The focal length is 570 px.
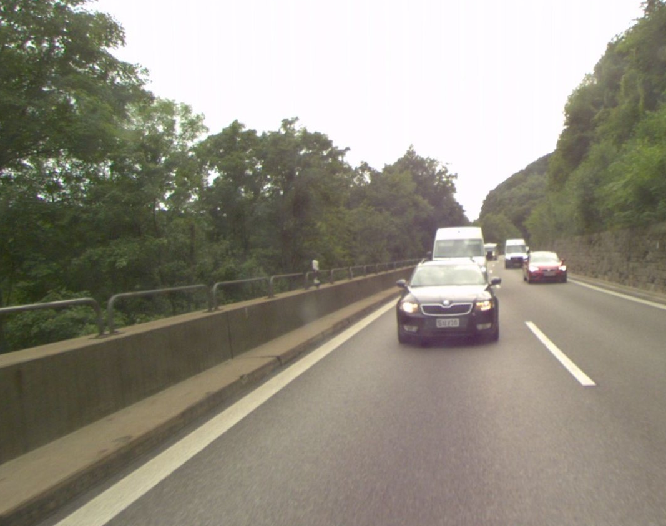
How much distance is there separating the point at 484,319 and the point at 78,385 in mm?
6779

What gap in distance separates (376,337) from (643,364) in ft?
18.2

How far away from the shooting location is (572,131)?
7140 centimetres

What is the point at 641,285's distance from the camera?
17695 millimetres

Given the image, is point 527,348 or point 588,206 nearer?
point 527,348

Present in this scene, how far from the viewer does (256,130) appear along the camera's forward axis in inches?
1222

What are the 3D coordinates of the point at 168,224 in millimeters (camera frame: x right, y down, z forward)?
(-5346, -1351, 21272)

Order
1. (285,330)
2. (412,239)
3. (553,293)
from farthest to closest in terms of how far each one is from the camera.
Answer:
1. (412,239)
2. (553,293)
3. (285,330)

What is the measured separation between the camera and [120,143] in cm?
2089

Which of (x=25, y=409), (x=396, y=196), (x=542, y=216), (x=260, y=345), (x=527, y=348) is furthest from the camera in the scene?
(x=396, y=196)

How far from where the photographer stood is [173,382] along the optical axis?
7.05m

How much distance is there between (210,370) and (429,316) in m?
3.35

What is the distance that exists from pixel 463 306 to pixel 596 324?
11.2 ft

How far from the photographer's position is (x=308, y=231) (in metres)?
32.6

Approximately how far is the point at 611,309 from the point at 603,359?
6616 mm

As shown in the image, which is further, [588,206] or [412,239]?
[412,239]

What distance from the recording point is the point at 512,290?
22.3 metres

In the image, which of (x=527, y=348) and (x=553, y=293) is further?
(x=553, y=293)

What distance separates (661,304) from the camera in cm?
1439

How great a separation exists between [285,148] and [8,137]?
1026cm

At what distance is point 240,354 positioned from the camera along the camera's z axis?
8949 mm

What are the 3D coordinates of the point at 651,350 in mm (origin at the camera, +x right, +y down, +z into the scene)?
(5034, 1387, 8134)

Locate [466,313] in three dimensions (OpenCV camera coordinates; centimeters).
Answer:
(248, 91, 1000)
